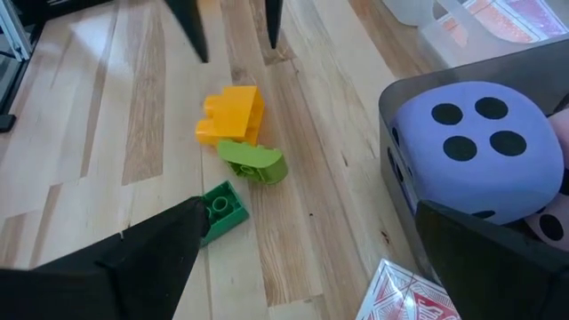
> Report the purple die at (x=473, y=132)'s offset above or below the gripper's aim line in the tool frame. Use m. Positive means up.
0.012
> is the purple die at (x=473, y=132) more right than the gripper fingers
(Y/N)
Y.
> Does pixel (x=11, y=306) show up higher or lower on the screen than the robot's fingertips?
Lower.
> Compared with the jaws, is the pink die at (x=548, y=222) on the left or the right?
right
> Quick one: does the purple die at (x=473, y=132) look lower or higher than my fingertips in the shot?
Higher.
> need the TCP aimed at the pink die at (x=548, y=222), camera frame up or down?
down
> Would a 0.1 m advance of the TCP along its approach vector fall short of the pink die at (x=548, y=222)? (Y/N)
N.
